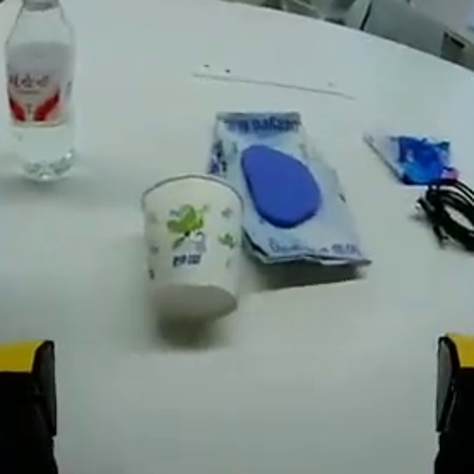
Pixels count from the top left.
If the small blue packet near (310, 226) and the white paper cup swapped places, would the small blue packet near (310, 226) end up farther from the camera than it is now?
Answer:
no
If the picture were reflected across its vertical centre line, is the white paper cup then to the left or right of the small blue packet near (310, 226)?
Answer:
right
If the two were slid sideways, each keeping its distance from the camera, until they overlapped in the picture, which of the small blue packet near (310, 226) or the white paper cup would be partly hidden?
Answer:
the small blue packet
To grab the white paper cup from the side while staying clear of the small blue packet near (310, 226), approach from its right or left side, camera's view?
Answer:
left
